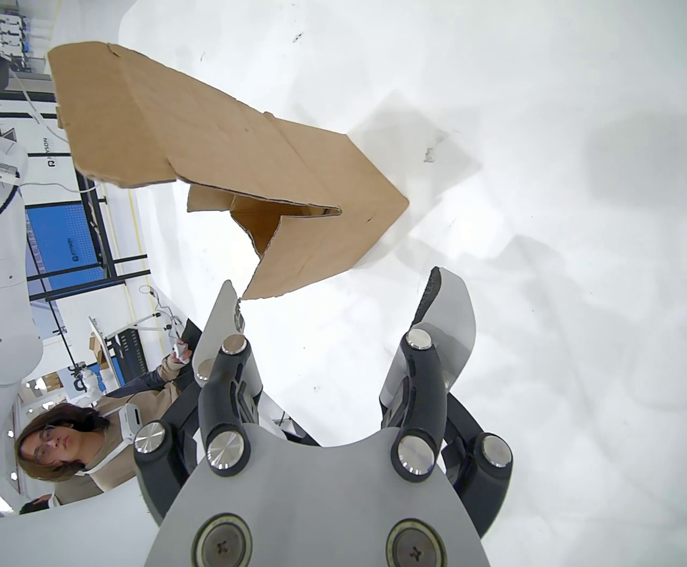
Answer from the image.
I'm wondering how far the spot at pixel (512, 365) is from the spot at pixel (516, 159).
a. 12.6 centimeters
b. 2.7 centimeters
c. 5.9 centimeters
a
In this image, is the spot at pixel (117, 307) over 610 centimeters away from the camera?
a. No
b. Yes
a
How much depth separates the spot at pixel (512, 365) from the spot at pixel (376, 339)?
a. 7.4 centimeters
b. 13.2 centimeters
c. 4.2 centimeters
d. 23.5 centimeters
a
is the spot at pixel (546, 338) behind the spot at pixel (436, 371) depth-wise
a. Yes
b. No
a
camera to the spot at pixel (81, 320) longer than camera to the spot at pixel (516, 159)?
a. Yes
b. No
a
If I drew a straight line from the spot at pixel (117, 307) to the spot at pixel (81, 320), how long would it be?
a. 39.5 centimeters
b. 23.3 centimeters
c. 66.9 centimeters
a
